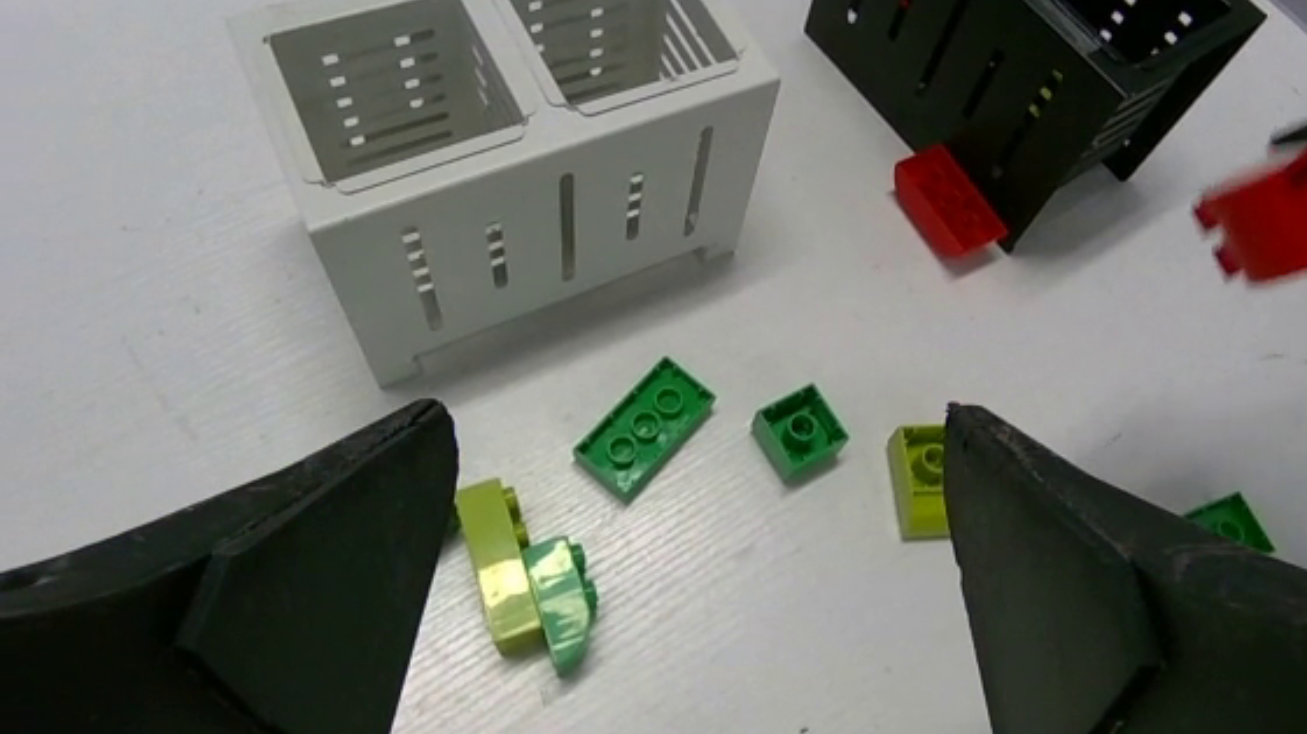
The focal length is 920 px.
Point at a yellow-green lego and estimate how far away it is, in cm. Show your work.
Pixel: (914, 450)
Edge pixels: (914, 427), (920, 537)
Apparent size = √((920 − 914)² + (537 − 427)²) = 110 px
Physical size ≈ 5.0 cm
Depth = focal length × physical size ÷ apparent size = 920 × 5.0 ÷ 110 = 41.8 cm
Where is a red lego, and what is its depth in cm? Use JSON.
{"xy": [1291, 217], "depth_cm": 26.9}
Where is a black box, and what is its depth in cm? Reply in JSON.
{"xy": [1012, 10], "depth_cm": 42.1}
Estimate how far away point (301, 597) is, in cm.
9.8
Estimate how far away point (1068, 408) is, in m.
0.47
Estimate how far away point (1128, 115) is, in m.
0.44
